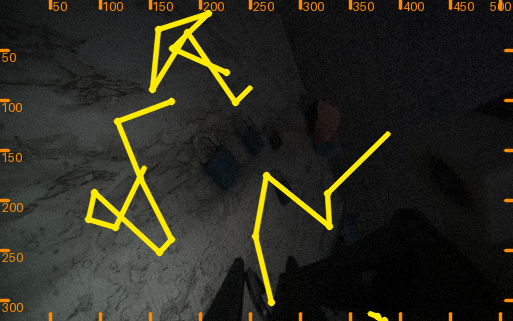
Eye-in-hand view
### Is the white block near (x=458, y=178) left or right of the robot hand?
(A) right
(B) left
(A)

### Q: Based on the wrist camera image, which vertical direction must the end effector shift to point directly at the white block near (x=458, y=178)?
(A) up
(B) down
(A)

